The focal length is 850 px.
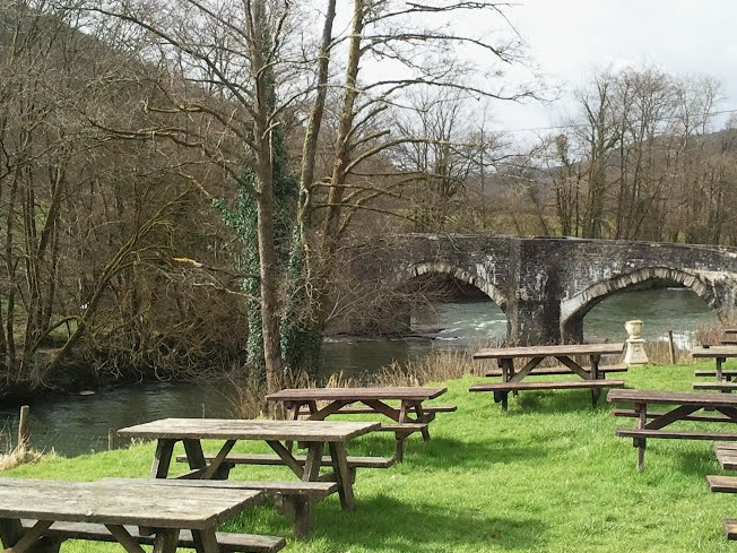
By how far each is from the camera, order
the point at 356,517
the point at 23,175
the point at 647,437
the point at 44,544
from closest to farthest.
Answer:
the point at 44,544 → the point at 356,517 → the point at 647,437 → the point at 23,175

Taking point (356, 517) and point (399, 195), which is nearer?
point (356, 517)

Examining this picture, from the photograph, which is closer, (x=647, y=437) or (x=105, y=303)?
(x=647, y=437)

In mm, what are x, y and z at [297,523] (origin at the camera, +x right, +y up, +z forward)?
(-383, -1351, 4782)

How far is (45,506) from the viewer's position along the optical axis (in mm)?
3737

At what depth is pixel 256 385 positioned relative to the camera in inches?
552

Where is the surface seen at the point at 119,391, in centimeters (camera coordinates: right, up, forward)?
(-509, -236, 1807)

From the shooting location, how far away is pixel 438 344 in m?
24.0

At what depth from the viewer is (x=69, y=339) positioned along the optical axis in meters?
18.0

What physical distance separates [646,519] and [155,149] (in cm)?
1121

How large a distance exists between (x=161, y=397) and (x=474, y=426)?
10648 mm

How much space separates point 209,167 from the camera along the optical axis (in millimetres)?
17630

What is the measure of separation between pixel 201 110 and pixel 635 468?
784cm

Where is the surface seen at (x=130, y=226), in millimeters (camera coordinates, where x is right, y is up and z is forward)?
(-4971, 1053, 18317)

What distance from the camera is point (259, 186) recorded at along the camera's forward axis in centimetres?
1236

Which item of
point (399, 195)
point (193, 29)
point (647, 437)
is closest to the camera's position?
point (647, 437)

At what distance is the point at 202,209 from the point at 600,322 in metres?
14.0

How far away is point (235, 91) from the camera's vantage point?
1133 cm

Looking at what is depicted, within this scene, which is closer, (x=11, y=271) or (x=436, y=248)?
(x=11, y=271)

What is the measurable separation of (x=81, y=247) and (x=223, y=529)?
1436cm

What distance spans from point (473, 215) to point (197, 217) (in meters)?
15.3

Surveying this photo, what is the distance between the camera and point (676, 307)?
93.3ft

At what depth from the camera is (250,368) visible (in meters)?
14.5
